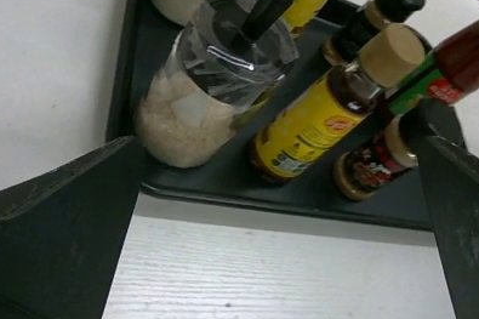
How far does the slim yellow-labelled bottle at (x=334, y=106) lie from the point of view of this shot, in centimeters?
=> 28.4 centimeters
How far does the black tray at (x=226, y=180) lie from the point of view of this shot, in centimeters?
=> 33.1 centimeters
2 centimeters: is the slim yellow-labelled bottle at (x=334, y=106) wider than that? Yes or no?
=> yes
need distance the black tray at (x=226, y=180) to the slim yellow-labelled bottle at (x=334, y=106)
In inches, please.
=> 4.0 inches
